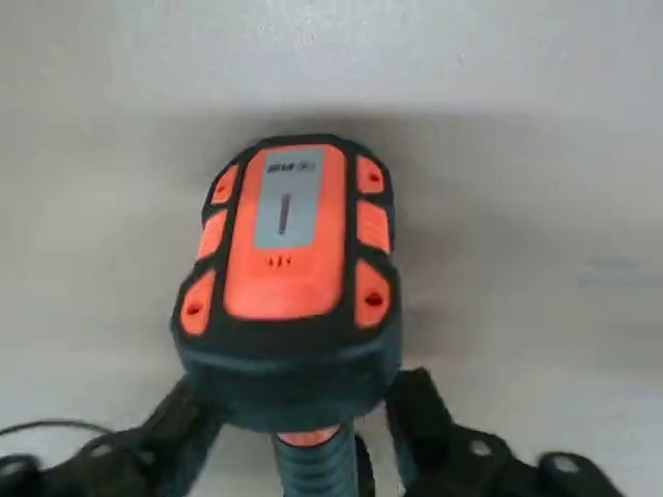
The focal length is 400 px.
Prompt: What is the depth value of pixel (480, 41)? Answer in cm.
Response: around 15.3 cm

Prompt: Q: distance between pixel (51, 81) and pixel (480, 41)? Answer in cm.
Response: around 17.3 cm

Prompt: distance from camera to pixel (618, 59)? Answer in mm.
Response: around 154 mm

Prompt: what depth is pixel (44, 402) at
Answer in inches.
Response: around 9.3 in

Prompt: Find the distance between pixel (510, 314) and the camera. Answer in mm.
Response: around 202 mm

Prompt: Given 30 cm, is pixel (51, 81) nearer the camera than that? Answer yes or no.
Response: yes

